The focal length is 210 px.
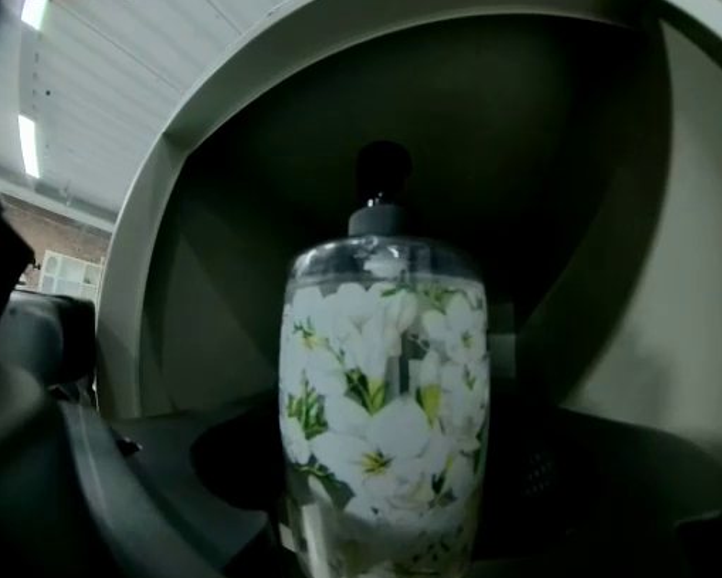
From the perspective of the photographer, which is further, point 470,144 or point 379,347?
point 470,144

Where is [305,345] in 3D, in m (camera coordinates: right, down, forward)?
(-0.016, 0.016, 0.060)

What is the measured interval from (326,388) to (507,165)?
0.220 meters

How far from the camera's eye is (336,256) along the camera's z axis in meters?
0.061

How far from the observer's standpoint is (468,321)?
0.059 metres

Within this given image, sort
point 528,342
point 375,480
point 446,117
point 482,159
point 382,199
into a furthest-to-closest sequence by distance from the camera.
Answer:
1. point 528,342
2. point 482,159
3. point 446,117
4. point 382,199
5. point 375,480

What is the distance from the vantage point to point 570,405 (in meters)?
0.120

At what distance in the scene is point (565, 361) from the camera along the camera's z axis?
0.468 ft

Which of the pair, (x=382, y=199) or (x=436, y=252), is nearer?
(x=436, y=252)

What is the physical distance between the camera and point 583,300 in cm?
11.6

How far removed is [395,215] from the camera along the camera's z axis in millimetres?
79

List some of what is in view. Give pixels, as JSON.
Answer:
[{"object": "clear pump bottle", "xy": [386, 426]}, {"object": "pale grey locker", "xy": [697, 284]}]

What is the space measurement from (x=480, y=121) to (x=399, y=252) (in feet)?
0.477

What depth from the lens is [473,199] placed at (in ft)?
0.680

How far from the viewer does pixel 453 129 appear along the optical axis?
0.128m

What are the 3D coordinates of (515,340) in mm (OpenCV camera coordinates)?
(272, 92, 315)

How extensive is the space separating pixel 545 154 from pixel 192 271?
0.941 feet

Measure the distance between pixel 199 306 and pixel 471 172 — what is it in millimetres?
245
